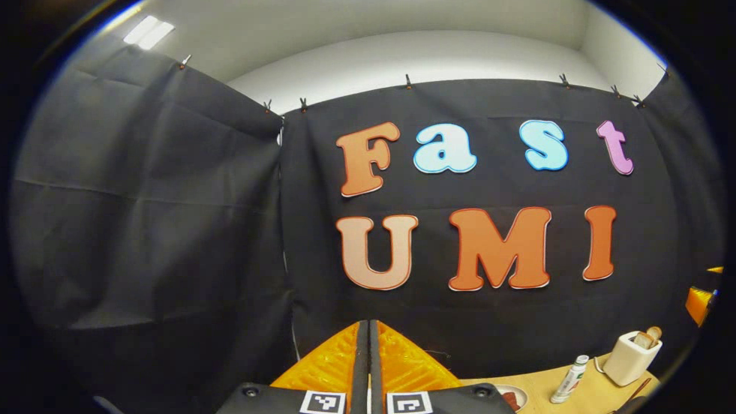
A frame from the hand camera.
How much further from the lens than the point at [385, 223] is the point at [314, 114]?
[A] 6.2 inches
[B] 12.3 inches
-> B
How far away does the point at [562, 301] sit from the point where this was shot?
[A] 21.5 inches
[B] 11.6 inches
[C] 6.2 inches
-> A
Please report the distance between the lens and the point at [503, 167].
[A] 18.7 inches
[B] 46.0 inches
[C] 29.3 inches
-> C
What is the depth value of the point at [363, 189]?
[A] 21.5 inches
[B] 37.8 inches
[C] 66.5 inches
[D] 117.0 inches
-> B
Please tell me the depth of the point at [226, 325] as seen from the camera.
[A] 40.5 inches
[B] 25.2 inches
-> B
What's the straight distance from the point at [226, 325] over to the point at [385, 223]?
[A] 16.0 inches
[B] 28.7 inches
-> B
